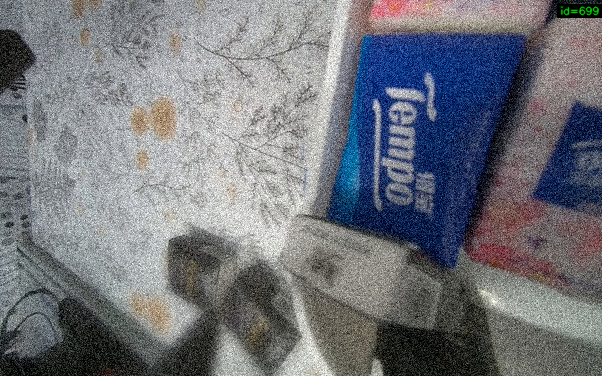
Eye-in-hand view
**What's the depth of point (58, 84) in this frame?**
~33.8 cm

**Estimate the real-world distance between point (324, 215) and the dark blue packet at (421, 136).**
~4.8 cm

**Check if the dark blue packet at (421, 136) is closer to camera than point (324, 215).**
yep

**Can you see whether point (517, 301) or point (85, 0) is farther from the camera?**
point (85, 0)

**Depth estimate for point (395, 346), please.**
~8.1 cm

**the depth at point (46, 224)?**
~40.2 cm

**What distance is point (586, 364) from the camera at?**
~11.8 cm

